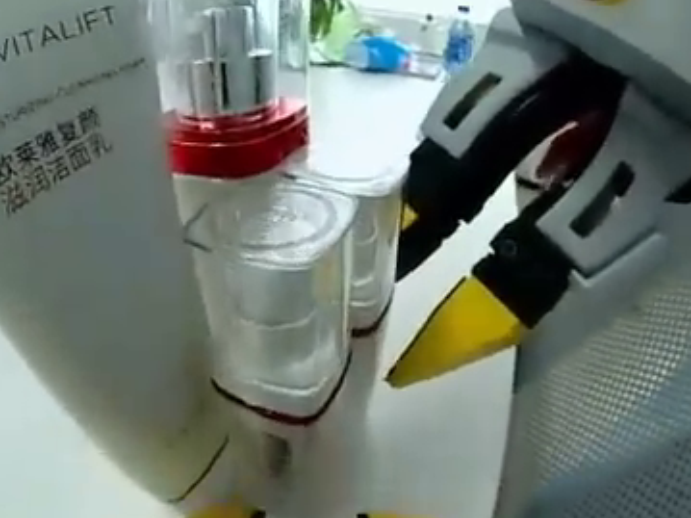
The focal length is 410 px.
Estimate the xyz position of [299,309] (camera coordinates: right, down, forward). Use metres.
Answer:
(-0.008, 0.009, 0.072)

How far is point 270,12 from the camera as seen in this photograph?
0.280 ft

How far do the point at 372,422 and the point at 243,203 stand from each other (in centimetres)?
12.6

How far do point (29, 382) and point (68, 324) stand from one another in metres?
0.171

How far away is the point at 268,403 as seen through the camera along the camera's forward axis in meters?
0.081

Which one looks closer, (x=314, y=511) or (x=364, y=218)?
(x=364, y=218)

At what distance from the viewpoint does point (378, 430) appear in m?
0.167

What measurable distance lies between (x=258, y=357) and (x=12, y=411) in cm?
18.0

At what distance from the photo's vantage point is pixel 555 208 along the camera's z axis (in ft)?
0.337

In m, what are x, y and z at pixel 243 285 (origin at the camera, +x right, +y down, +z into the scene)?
(-0.018, 0.005, 0.070)

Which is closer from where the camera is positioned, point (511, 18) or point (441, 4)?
point (511, 18)

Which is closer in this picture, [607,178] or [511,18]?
[607,178]

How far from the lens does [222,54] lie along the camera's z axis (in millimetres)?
82

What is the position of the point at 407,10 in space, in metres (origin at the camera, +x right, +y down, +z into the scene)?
(0.391, -1.510, 2.112)

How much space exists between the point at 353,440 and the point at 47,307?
140 millimetres

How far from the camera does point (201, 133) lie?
87mm

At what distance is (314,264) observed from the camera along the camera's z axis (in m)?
0.069

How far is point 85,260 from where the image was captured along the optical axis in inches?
2.32

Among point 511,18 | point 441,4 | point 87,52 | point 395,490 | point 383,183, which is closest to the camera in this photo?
point 87,52

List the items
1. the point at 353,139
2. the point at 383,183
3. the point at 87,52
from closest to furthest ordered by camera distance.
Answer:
the point at 87,52
the point at 383,183
the point at 353,139

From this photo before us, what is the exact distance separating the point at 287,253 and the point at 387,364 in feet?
0.473

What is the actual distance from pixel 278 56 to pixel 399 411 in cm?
15.2

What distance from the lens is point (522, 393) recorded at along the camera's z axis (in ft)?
0.655
